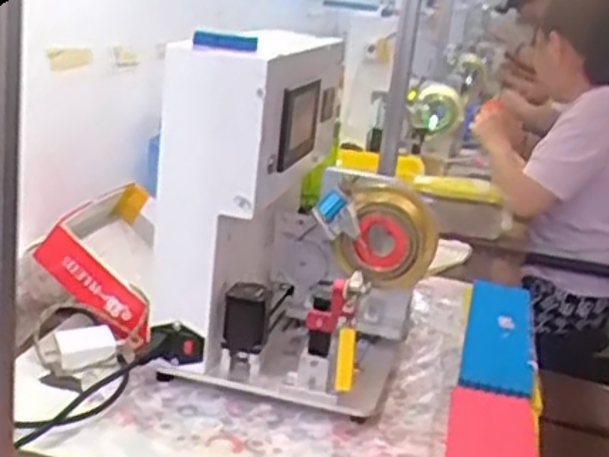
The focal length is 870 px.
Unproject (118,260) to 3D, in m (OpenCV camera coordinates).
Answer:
(-0.237, 0.041, 1.107)

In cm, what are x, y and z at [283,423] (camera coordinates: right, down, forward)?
(-2.1, 19.0, 84.6)

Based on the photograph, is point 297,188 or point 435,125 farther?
point 435,125

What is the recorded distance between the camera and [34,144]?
4.208ft

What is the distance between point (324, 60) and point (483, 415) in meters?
0.473

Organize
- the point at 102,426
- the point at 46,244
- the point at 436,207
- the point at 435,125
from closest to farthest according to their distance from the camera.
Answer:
the point at 102,426 < the point at 46,244 < the point at 436,207 < the point at 435,125

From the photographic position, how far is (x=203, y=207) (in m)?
0.833

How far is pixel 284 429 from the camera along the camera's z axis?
0.837 meters

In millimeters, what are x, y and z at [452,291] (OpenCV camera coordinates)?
(211, 90, 1240)

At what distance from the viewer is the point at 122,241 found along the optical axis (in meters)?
1.130

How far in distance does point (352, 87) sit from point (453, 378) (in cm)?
112.6

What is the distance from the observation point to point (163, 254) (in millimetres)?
871

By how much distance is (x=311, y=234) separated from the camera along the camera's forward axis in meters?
1.028

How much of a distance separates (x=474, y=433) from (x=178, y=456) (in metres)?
0.283

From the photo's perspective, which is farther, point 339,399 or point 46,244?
point 46,244

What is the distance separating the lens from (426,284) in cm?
127.4

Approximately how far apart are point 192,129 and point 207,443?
0.961 feet

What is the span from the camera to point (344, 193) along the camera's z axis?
98.6 centimetres

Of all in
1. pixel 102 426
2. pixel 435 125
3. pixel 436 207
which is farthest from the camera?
pixel 435 125

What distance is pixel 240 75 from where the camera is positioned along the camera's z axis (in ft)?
2.622

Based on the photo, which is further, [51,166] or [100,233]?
[51,166]

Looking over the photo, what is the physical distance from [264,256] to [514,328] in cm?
32.6

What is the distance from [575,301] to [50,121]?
3.286ft
